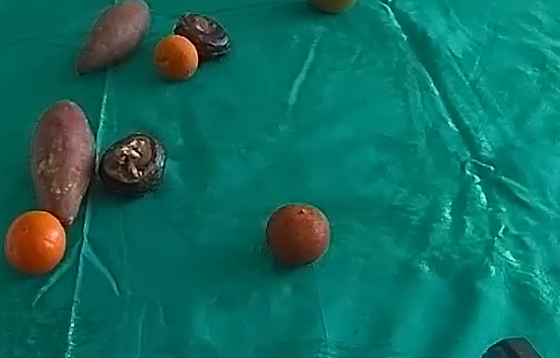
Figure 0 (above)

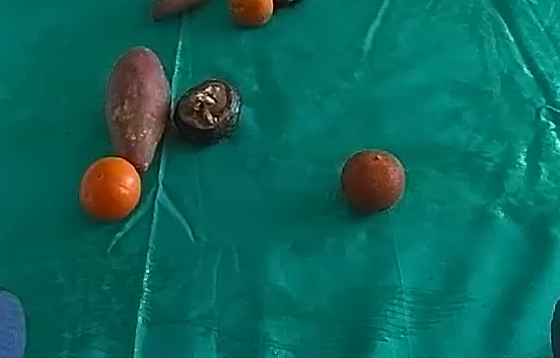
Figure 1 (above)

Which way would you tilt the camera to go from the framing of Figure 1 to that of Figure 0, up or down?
up

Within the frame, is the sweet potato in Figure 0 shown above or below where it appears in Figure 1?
below

